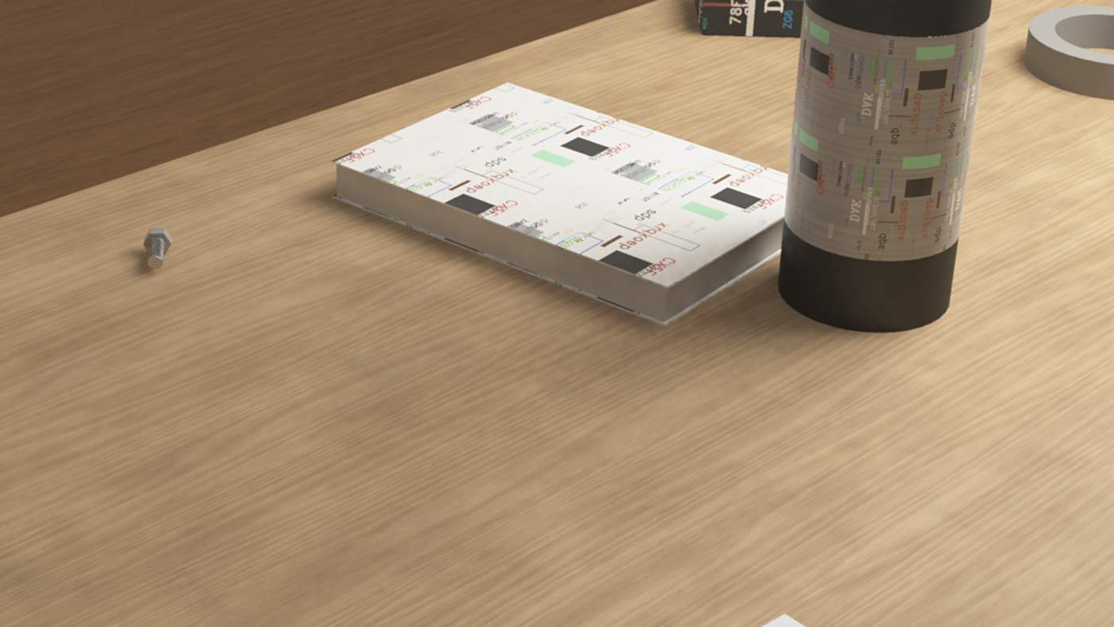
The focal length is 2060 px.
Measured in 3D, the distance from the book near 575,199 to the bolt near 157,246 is 21.9 centimeters.
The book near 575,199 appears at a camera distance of 109.0 centimeters.
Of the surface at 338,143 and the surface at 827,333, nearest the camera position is the surface at 827,333.
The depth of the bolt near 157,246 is 105.3 centimeters.
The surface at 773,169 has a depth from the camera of 113.2 centimeters.
